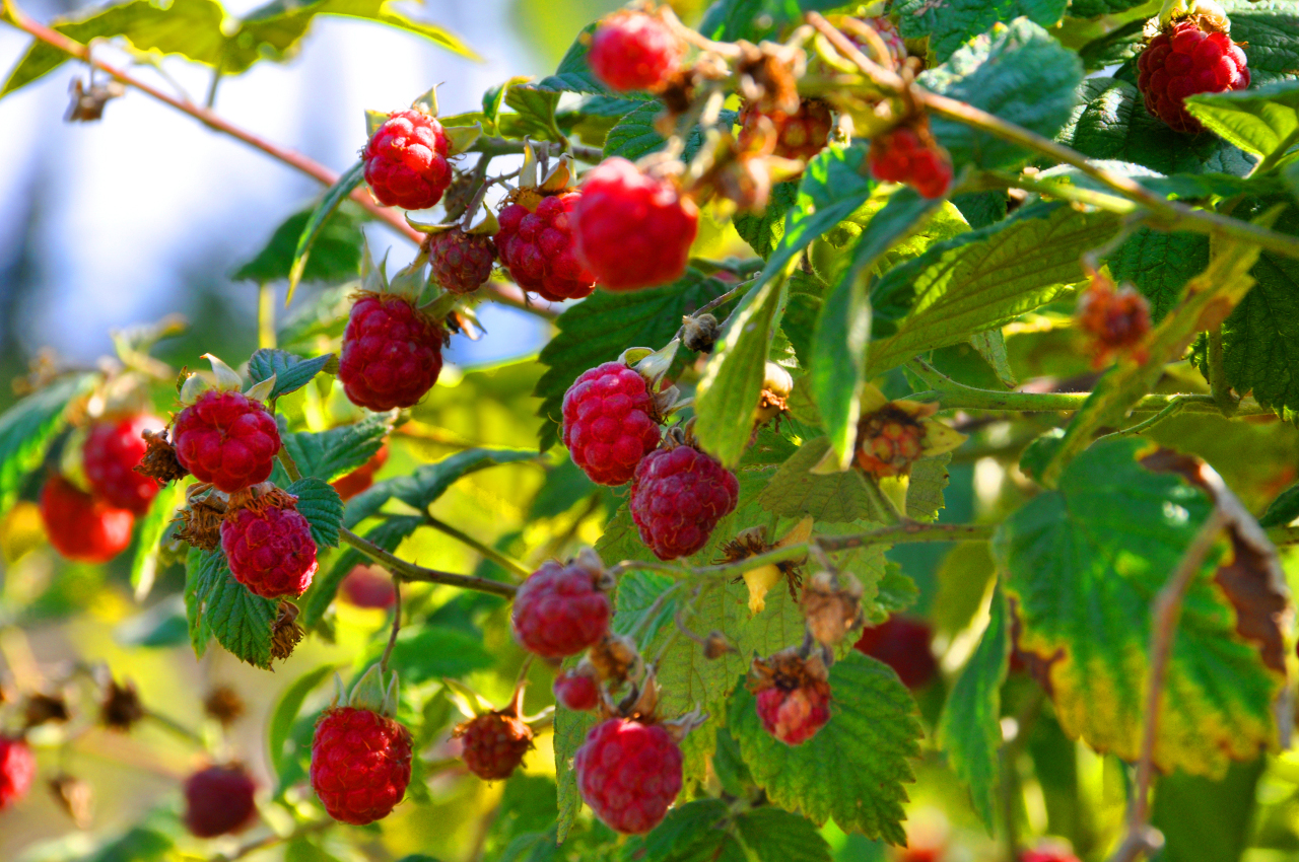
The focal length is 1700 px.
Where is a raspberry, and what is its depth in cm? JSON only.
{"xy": [633, 227], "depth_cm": 23.9}
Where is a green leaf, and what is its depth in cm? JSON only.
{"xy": [1109, 606], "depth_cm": 25.5}
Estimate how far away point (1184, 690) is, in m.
0.25
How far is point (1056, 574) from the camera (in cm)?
26.0
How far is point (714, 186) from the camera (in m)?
0.24
